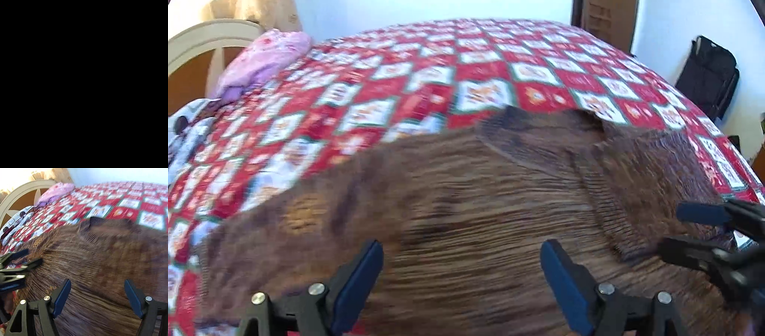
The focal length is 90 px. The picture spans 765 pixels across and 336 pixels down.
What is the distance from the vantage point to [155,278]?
99 mm

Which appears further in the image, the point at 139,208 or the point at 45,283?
the point at 139,208

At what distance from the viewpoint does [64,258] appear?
0.198 m

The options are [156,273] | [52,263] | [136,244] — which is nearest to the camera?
[156,273]

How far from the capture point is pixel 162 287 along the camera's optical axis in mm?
86

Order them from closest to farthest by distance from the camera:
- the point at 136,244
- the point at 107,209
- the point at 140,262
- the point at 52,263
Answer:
the point at 140,262 → the point at 136,244 → the point at 52,263 → the point at 107,209

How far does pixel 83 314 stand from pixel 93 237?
16.6cm

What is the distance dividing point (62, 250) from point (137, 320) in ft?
0.682

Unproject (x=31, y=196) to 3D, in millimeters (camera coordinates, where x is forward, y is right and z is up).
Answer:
(1065, -877, 891)

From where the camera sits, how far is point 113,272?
138mm

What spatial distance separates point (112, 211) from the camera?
0.896 feet

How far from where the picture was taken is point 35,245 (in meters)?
0.330

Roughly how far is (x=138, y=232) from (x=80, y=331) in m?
0.213

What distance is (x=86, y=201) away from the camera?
477mm

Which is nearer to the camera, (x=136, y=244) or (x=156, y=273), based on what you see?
(x=156, y=273)

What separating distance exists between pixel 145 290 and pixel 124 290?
32 millimetres

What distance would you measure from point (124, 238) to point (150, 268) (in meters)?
0.082

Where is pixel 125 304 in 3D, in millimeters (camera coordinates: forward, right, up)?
(99, 55, -73)

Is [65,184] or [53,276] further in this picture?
[65,184]

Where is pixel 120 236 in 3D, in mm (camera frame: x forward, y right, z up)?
(179, 78, 34)

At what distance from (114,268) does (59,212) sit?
19.13 inches

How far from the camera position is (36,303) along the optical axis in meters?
0.067

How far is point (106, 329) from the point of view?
86mm
